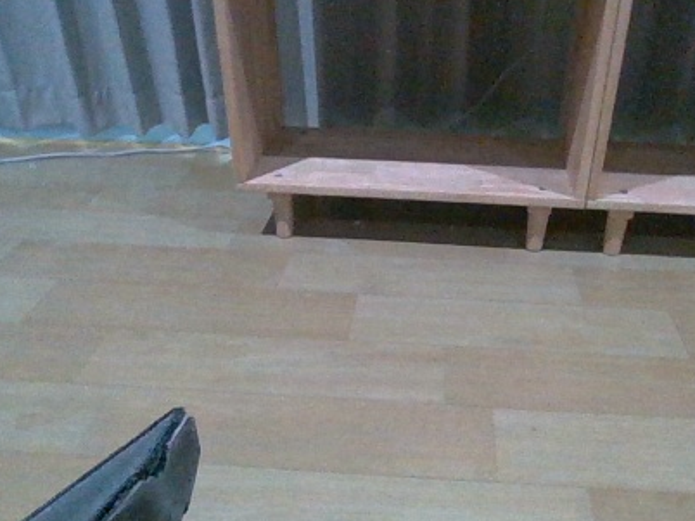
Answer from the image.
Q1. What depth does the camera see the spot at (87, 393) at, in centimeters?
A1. It's roughly 89.8 cm from the lens.

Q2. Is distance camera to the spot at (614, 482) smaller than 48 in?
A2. Yes.

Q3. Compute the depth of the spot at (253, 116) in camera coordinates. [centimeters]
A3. Its depth is about 121.4 cm.

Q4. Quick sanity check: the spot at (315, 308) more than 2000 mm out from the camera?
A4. No.

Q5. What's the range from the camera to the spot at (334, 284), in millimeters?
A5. Looks like 1103 mm.

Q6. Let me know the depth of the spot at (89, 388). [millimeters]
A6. I'd estimate 908 mm.

